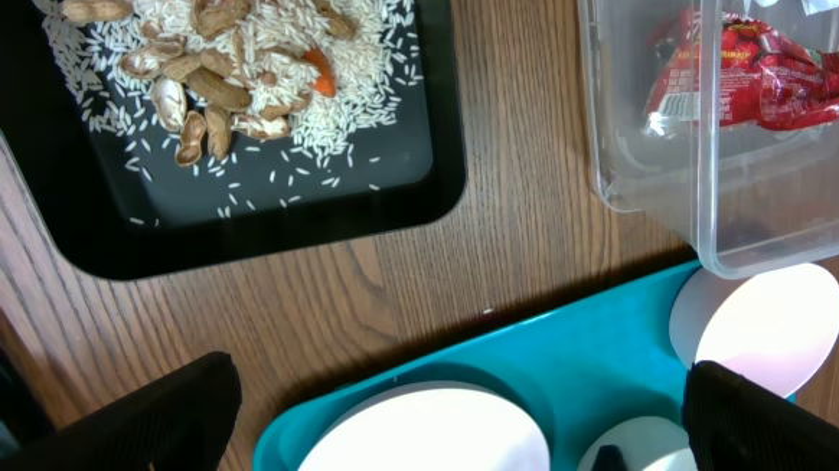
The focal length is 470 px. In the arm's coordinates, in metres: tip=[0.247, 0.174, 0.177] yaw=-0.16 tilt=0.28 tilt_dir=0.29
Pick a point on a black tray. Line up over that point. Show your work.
Black tray: pixel (91, 195)
Where the gripper would land: (378, 168)
Gap right in the image ≈ -0.140 m
Gap up in the image ≈ -0.004 m
Image right, in the arm's axes = (cos(yaw), sin(yaw)) = (cos(-0.16), sin(-0.16)) = (0.987, -0.159)
Image up, in the arm's axes = (-sin(yaw), cos(yaw)) = (0.159, 0.987)
Move = gap right * image right + gap up * image up = -0.140 * (0.987, -0.159) + (-0.004) * (0.159, 0.987) = (-0.139, 0.018) m
New position = tip + move = (0.247, 0.174) + (-0.139, 0.018) = (0.108, 0.192) m
Length of the move = sqrt((-0.139)^2 + 0.018^2) = 0.140 m
Lined up to begin with (within 0.02 m)? 0.140 >= 0.02, so no
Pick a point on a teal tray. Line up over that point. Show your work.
Teal tray: pixel (581, 363)
Where the gripper would land: (378, 168)
Gap right in the image ≈ 0.141 m
Gap up in the image ≈ -0.154 m
Image right, in the arm's axes = (cos(yaw), sin(yaw)) = (cos(-0.16), sin(-0.16)) = (0.987, -0.159)
Image up, in the arm's axes = (-sin(yaw), cos(yaw)) = (0.159, 0.987)
Move = gap right * image right + gap up * image up = 0.141 * (0.987, -0.159) + (-0.154) * (0.159, 0.987) = (0.115, -0.174) m
New position = tip + move = (0.247, 0.174) + (0.115, -0.174) = (0.362, 0.000) m
Length of the move = sqrt(0.115^2 + (-0.174)^2) = 0.209 m
Lined up to begin with (within 0.02 m)? 0.209 >= 0.02, so no
